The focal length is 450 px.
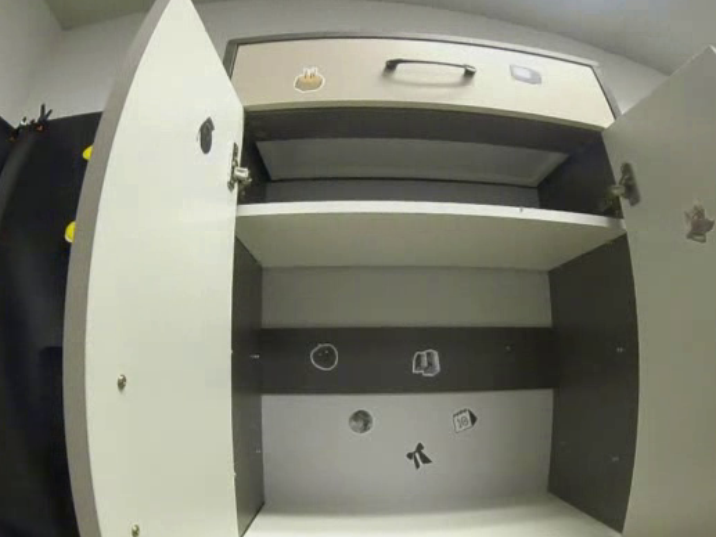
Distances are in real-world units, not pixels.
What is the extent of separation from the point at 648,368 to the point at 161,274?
0.488 m

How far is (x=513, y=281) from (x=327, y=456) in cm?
47.4

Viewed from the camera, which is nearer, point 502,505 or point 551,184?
point 502,505

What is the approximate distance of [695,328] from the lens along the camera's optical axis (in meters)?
0.336

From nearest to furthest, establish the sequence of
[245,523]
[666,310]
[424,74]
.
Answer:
1. [666,310]
2. [245,523]
3. [424,74]

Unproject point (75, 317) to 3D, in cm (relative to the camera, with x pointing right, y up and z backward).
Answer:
(-13.5, -2.0, -18.1)

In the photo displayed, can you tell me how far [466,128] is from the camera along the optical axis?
0.581 metres

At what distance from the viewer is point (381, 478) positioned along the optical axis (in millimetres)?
648

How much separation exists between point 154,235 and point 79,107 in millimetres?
1133

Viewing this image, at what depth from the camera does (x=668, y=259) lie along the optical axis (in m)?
0.391

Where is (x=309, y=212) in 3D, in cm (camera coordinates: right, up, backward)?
(-5.3, 7.3, -49.5)

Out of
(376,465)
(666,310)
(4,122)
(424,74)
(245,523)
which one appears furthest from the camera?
(4,122)

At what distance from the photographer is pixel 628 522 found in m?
0.361

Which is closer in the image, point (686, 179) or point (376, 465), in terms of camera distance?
point (686, 179)

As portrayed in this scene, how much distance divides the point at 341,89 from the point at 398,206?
0.649 ft

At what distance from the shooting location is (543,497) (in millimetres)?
591

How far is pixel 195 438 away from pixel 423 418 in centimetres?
46.3

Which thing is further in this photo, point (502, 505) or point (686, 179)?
point (502, 505)

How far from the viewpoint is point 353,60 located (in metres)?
0.551

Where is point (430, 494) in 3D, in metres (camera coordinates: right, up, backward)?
(0.127, -0.422, -0.641)

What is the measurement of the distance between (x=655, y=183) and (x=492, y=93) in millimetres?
245

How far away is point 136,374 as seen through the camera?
22.7 centimetres

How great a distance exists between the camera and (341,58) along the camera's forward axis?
1.810 ft
